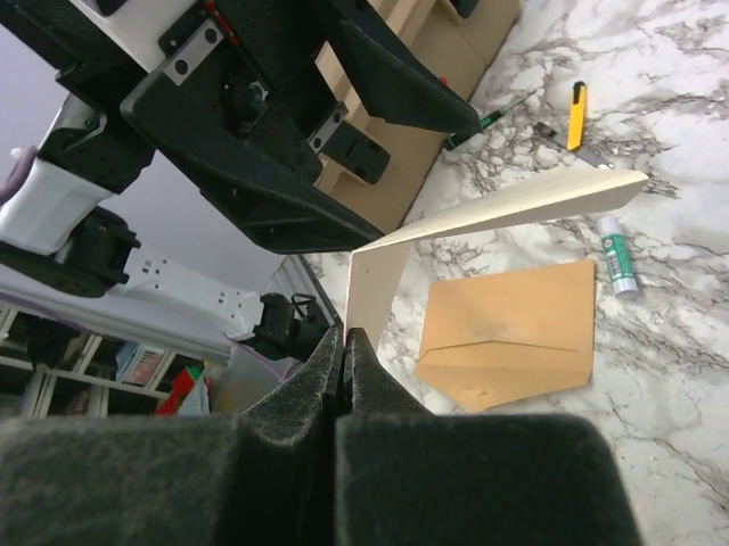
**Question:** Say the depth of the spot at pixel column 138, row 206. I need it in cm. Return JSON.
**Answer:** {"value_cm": 81.1}

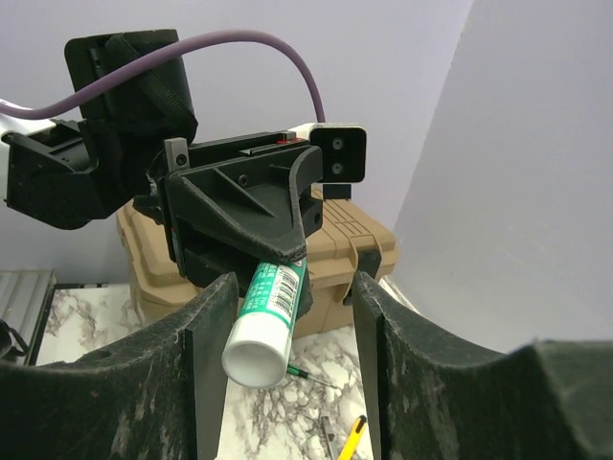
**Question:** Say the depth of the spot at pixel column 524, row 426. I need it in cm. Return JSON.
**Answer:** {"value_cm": 3.2}

